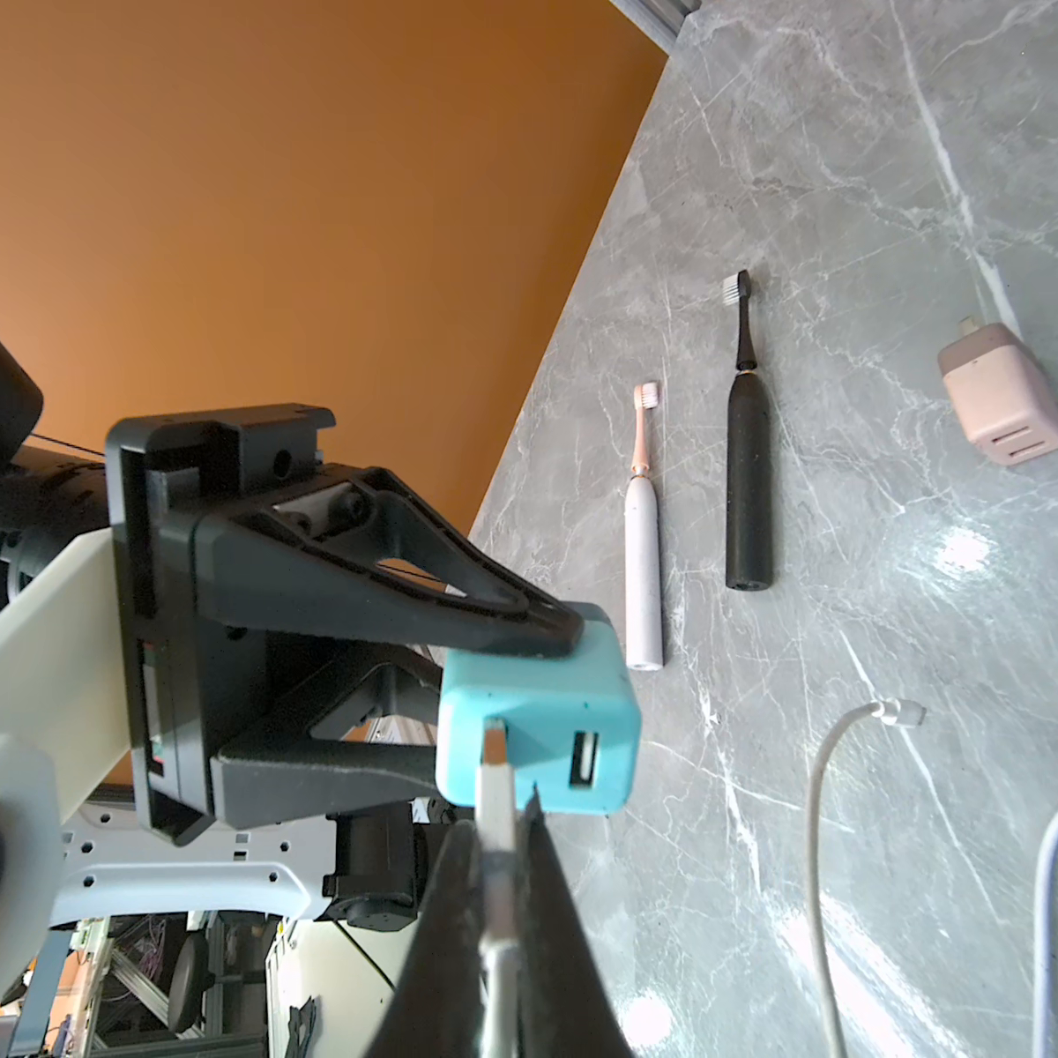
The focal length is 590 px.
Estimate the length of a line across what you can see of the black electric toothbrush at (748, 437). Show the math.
Actual span ≈ 21.9 cm
Edge pixels: (747, 271), (750, 590)
Span in pixels = √((750 - 747)² + (590 - 271)²) = 319 px
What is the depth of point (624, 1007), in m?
0.37
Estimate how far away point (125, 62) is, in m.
0.49
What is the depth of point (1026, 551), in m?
0.26
